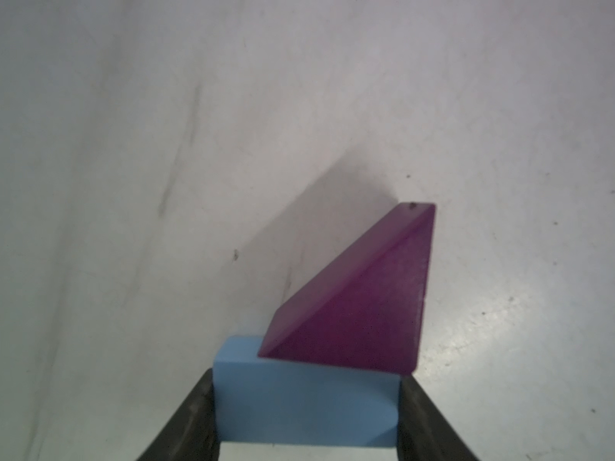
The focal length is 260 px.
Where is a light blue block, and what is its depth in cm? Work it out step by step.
Pixel: (281, 402)
Edges: (214, 387), (398, 396)
Span in pixels = √((398 − 214)² + (396 − 387)²) = 184 px
Physical span ≈ 5.4 cm
Distance = focal length × physical span / span in pixels = 260 × 5.4 / 184 = 7.6 cm
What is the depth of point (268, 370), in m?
0.075
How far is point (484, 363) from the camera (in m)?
0.091
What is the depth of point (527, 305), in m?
0.088
